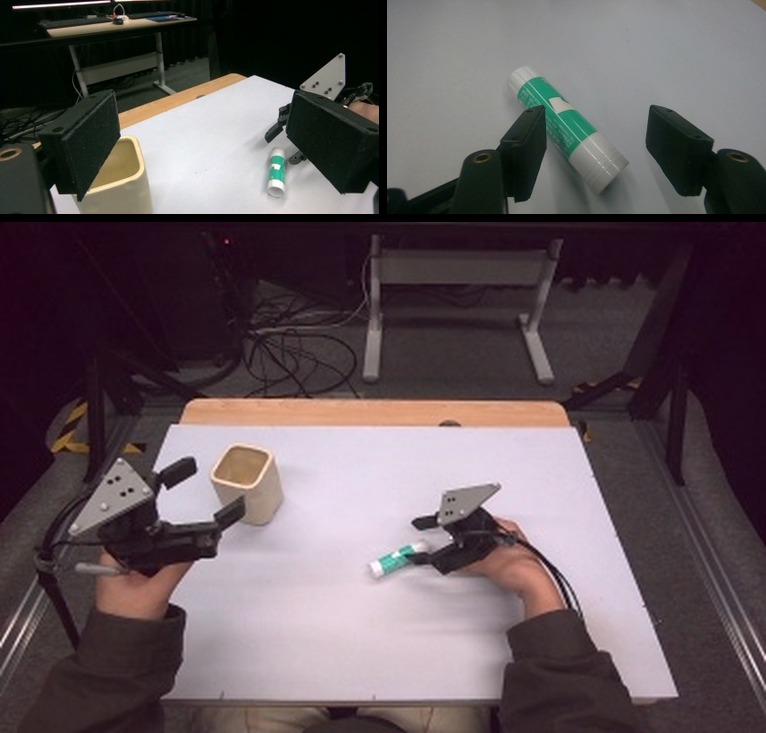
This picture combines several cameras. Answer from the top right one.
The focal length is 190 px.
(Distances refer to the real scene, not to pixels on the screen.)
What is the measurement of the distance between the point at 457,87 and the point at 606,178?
13.3 cm

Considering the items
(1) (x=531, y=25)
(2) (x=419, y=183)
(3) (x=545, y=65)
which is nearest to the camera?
(2) (x=419, y=183)

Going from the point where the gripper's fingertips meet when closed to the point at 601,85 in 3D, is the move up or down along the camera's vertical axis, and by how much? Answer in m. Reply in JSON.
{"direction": "up", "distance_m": 0.028}

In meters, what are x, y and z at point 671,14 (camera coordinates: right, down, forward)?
(0.121, -0.118, 0.243)

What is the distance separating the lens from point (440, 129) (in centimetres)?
13.3

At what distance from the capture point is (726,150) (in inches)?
2.63

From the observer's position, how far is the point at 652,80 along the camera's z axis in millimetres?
176

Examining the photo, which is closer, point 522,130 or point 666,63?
point 522,130

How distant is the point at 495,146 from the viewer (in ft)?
0.424

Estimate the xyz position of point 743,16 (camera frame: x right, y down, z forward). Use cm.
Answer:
(22.0, -12.0, 25.3)

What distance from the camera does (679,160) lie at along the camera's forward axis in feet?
0.241

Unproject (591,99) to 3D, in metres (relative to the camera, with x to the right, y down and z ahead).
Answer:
(0.012, -0.007, 0.159)

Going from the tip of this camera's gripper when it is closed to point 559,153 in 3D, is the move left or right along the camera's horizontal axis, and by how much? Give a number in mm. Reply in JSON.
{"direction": "left", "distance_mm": 20}

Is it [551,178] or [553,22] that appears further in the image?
[553,22]

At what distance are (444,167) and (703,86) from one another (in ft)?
0.703

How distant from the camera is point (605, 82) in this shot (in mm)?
171

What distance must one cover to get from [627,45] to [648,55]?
0.023m

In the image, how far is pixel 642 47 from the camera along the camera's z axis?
20.2 cm

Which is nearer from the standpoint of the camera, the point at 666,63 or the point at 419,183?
the point at 419,183

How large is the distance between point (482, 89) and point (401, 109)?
0.182 feet

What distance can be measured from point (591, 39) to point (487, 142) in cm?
14.1

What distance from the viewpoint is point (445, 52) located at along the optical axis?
175mm

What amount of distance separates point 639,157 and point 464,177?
11.0 centimetres

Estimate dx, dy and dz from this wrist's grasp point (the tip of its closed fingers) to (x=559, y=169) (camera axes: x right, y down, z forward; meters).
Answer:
(-0.020, 0.032, 0.012)

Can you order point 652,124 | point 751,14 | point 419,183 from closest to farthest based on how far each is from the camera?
1. point 652,124
2. point 419,183
3. point 751,14

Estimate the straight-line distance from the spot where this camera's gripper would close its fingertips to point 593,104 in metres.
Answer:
0.046

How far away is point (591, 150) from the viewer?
0.110m
